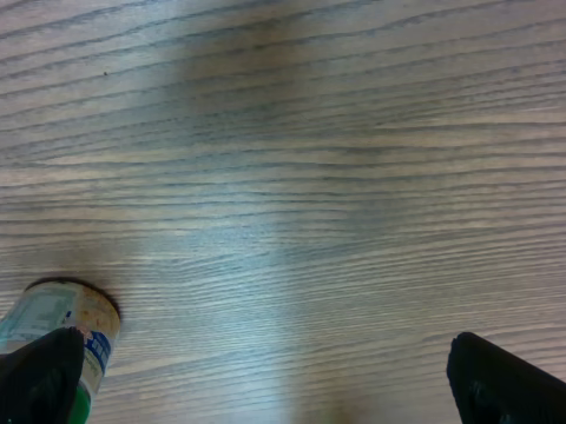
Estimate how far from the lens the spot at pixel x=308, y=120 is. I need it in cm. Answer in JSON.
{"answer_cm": 19.4}
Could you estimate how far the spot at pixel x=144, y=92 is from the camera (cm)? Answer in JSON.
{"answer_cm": 18.1}
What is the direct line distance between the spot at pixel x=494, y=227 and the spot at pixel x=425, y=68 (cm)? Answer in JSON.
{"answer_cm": 11.1}
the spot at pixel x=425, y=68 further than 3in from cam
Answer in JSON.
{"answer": true}
